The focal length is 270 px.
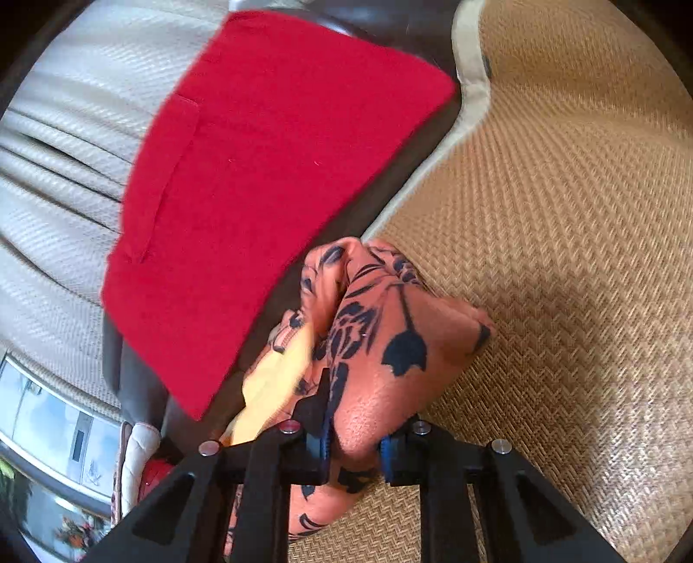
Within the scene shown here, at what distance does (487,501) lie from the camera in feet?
0.19

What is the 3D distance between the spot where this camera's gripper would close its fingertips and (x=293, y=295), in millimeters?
262

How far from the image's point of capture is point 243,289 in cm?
38.8

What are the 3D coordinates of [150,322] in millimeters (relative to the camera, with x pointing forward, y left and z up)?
(464, 439, -41)

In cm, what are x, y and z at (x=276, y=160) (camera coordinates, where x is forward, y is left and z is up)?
(31.8, 10.2, 19.8)

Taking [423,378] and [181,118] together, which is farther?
[181,118]

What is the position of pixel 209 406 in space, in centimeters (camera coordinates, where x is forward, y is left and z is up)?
(49.5, 30.9, -22.4)

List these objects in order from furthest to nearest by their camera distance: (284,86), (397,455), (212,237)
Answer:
(212,237)
(284,86)
(397,455)

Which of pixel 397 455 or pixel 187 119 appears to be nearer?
pixel 397 455

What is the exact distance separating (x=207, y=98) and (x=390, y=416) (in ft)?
1.71

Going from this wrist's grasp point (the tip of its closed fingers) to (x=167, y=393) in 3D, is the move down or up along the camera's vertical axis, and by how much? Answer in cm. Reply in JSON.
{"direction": "down", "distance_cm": 19.1}

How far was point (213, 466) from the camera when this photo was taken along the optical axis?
0.203 feet

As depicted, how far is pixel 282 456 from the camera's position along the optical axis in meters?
0.07

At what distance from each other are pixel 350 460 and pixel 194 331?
46.2 centimetres

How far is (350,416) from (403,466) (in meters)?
0.02

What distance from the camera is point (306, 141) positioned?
30.3 cm

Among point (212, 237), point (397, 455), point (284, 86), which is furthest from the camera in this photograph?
point (212, 237)

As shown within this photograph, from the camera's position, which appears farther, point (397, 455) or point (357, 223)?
point (357, 223)

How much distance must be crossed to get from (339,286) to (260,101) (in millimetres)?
355

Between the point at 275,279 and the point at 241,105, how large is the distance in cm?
28.7

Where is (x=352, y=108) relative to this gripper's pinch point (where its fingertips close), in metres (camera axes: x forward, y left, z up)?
(0.150, -0.002, 0.291)

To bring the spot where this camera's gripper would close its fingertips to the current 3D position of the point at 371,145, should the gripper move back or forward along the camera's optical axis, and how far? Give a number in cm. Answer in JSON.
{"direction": "forward", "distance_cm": 16.2}

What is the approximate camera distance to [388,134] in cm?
28.3

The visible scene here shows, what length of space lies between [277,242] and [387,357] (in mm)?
312

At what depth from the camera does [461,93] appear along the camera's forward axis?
0.25m

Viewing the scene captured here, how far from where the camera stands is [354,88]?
270 mm

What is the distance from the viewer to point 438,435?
7.6 cm
